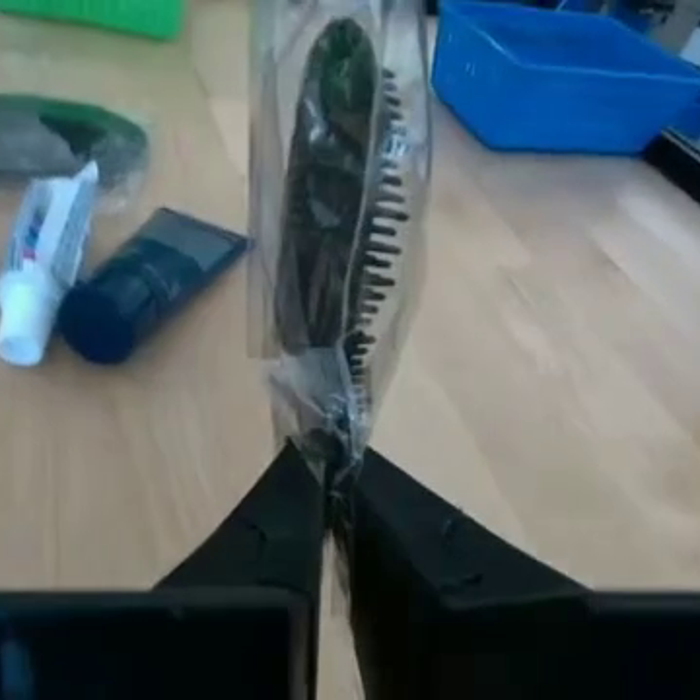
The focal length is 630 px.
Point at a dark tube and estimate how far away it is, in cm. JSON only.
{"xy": [144, 282], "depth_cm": 21.7}
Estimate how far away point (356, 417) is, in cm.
9.3
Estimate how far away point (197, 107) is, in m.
0.362
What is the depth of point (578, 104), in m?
0.367
